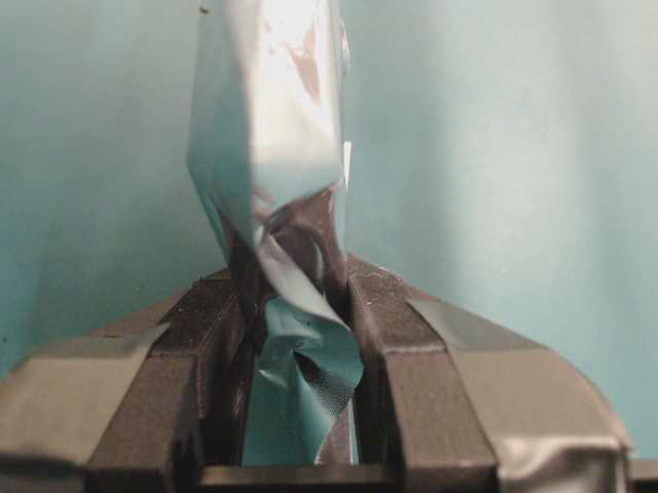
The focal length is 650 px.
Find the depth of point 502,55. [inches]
Point 502,55 appears at a camera distance of 7.9 inches.
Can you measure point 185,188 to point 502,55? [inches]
The Euclidean distance from point 185,188 to point 502,55 measures 4.1 inches.
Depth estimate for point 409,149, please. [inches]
Point 409,149 sits 7.5 inches from the camera.
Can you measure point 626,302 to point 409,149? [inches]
The 3D distance between point 626,302 and point 409,149 comes to 2.9 inches.
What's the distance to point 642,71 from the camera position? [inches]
The depth of point 642,71 is 7.9 inches.
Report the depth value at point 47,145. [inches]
Point 47,145 appears at a camera distance of 7.4 inches.
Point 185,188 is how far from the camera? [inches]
By my estimate, point 185,188 is 7.3 inches from the camera.
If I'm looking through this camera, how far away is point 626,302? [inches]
From the lens, point 626,302 is about 7.1 inches away.
